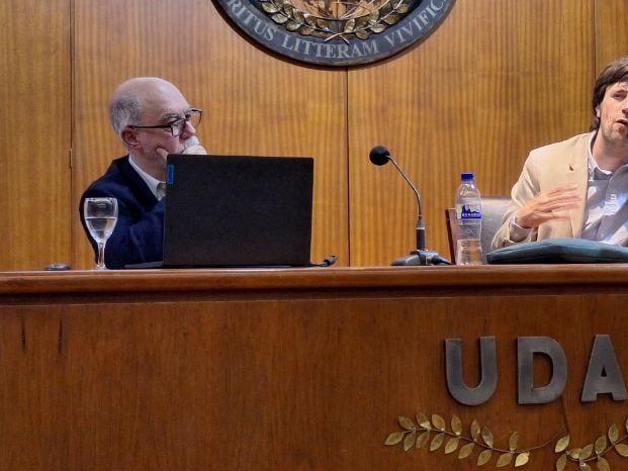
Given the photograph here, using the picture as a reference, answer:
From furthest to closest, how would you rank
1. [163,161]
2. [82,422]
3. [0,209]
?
[0,209] > [163,161] > [82,422]

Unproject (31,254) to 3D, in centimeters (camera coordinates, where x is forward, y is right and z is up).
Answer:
(429, -96, -6)

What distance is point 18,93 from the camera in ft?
14.1

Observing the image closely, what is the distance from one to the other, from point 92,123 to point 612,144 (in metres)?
1.84

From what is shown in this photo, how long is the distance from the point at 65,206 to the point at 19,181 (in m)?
0.17

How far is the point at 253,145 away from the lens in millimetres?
4411

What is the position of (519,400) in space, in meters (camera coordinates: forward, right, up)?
(2.50, 0.43, -0.34)

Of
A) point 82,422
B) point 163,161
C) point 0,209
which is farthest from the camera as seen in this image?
point 0,209

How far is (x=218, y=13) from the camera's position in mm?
4417

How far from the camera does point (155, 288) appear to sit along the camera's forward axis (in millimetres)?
2419

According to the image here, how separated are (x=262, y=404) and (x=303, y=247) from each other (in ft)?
1.31

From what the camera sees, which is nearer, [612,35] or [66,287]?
[66,287]

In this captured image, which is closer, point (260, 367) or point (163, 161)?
point (260, 367)

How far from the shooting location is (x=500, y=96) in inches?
178

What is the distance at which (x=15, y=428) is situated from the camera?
2.35 meters

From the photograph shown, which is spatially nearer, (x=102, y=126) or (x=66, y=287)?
(x=66, y=287)

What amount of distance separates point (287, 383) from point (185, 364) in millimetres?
203

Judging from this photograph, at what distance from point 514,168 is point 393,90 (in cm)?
54

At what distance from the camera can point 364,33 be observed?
447cm

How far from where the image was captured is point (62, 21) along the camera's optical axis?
4.32 meters

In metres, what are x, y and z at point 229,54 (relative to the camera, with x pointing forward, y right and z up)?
(4.42, -0.31, 0.66)

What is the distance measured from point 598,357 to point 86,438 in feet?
3.42

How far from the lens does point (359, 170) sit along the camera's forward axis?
447 centimetres
